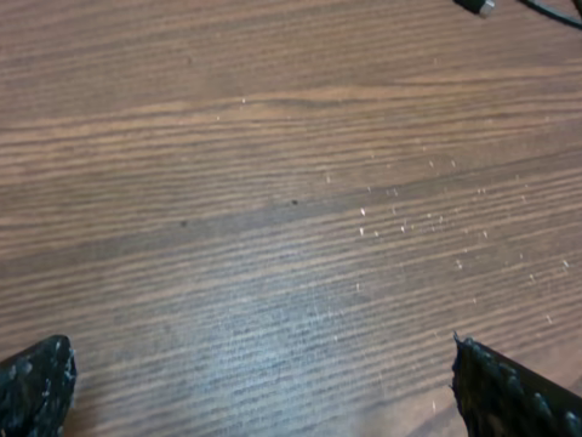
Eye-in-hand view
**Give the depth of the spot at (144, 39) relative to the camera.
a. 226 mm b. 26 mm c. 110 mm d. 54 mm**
a

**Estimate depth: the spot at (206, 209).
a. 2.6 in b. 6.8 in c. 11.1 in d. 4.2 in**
b

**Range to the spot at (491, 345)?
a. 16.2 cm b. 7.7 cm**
a

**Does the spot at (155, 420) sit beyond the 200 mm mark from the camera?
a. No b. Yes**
a

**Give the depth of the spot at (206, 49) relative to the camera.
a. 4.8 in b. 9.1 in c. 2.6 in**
b

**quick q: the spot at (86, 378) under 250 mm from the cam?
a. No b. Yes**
b

